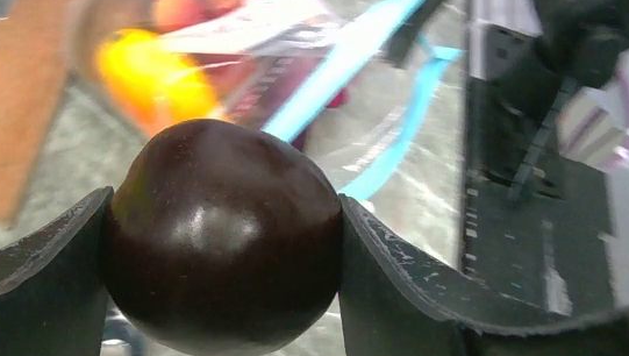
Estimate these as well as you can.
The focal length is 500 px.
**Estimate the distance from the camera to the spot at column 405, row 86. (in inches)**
18.6 in.

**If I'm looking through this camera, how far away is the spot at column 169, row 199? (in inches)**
4.4 in.

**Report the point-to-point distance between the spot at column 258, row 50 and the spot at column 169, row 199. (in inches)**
7.6 in.

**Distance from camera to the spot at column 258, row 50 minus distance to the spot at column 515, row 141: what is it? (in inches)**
-6.7 in.

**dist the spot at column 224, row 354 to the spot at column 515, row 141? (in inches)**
15.7 in.

